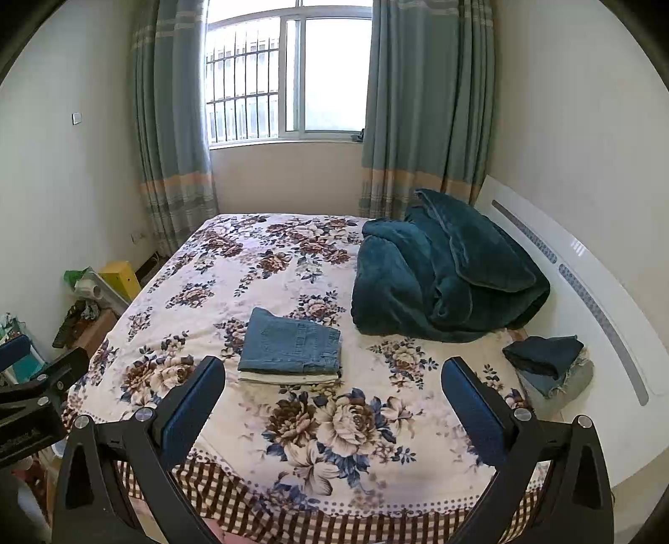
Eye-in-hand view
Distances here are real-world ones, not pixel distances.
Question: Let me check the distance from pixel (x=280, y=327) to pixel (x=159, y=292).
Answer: 29.6 inches

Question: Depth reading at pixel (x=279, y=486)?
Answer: 18.3 inches

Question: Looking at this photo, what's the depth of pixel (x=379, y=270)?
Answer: 37.5 inches

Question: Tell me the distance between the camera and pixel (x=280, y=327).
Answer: 32.4 inches

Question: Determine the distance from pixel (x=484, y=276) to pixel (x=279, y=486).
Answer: 36.6 inches

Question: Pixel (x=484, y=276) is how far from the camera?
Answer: 32.4 inches

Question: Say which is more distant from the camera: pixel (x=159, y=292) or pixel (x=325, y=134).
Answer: Pixel (x=325, y=134)

